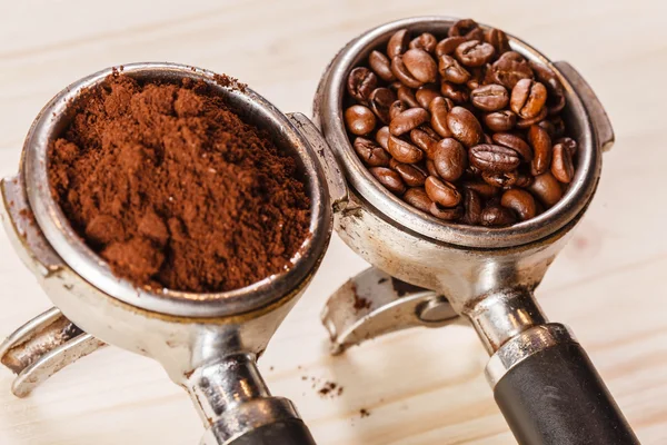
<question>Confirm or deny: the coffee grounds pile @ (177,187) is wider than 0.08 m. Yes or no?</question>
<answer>no</answer>
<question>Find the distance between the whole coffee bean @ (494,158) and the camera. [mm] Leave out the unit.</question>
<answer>269</answer>
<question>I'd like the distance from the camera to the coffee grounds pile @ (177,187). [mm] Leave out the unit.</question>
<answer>243</answer>
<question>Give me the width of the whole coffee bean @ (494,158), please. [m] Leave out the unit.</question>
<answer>0.006</answer>
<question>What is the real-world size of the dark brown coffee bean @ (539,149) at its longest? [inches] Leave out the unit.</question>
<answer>0.4</answer>
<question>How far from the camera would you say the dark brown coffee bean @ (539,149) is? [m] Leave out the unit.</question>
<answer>0.274</answer>
